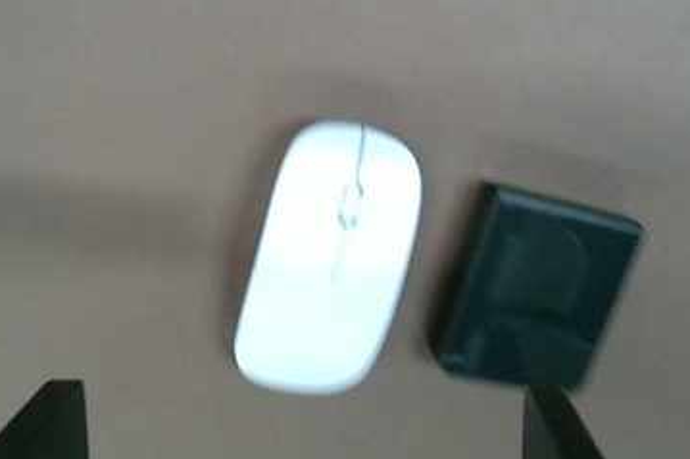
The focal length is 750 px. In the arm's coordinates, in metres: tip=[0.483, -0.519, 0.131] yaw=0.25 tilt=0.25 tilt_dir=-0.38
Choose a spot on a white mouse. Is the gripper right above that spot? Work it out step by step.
White mouse: at (327, 281)
Spot straight below the gripper: (260, 244)
Offset right in the picture ≈ 0.024 m
Offset up in the picture ≈ -0.015 m
Picture right, in the arm's axes = (cos(yaw), sin(yaw)) = (cos(0.25), sin(0.25)) = (0.969, 0.247)
Picture up, in the arm's axes = (-sin(yaw), cos(yaw)) = (-0.247, 0.969)
Move = offset right × picture right + offset up × picture up = 0.024 × (0.969, 0.247) + (-0.015) × (-0.247, 0.969) = (0.027, -0.009) m
Goal = tip + move = (0.483, -0.519) + (0.027, -0.009) = (0.510, -0.528) m
Distance to move = √(0.027² + (-0.009)²) = 0.028 m
Lined up (within 0.02 m)? 0.028 ≥ 0.02, so no
